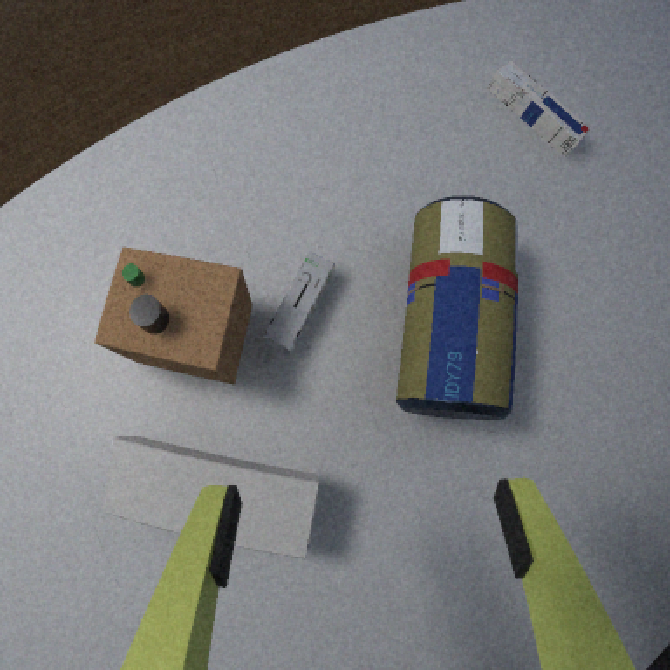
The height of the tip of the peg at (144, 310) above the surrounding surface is 0.7 inches.
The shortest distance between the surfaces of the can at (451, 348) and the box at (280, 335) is 1.8 inches.
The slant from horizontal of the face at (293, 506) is 0 degrees.
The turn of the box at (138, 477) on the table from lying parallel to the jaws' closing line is 11 degrees.
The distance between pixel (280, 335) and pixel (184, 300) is 2.6 inches.
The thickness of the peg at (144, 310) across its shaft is 0.6 inches.
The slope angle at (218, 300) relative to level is 0 degrees.
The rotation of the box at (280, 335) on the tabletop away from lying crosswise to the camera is 65 degrees.
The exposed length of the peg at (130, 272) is 0.4 inches.
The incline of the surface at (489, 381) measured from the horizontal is 12 degrees.
